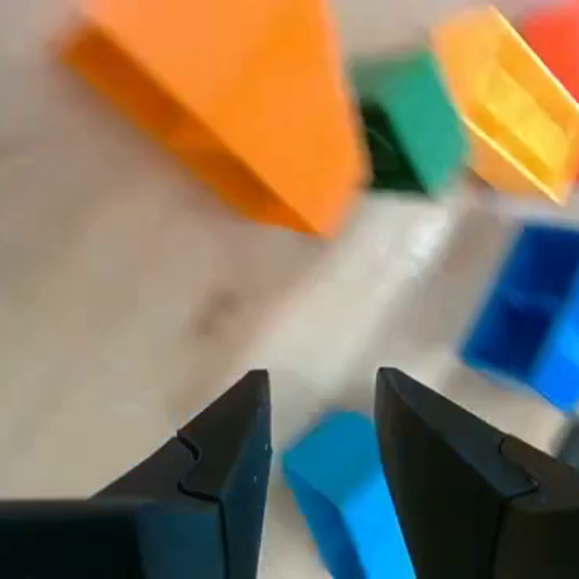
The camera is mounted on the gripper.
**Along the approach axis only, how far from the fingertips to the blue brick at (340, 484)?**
2.2 centimetres.

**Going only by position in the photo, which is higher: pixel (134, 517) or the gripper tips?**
The gripper tips.

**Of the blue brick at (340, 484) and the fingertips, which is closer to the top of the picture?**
The fingertips.

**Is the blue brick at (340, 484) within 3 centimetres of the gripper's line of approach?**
No.

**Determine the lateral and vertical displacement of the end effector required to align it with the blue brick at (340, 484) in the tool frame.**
0.9 centimetres to the right and 4.4 centimetres down.

